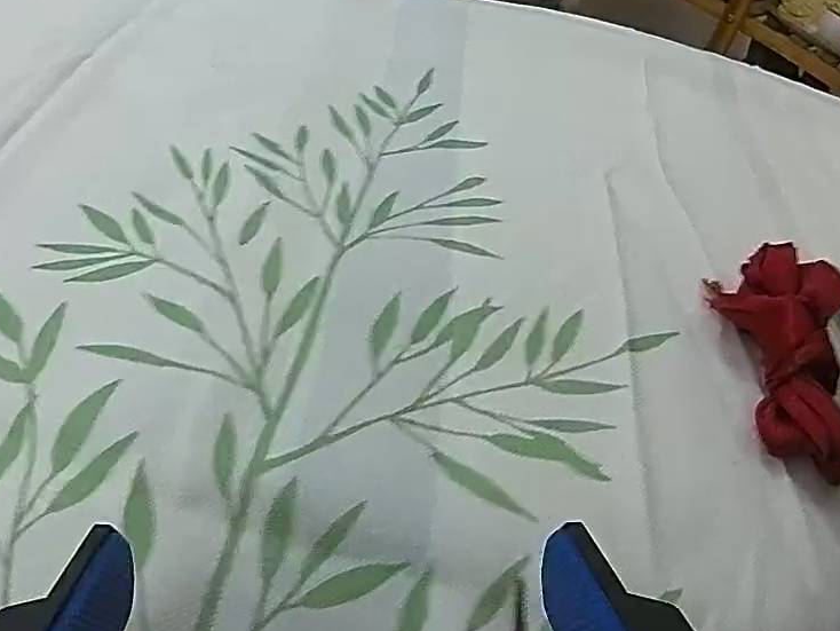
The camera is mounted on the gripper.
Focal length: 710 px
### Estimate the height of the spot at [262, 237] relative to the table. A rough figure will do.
Its height is 0.00 meters.

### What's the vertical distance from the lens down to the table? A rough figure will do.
It's 0.13 meters up.

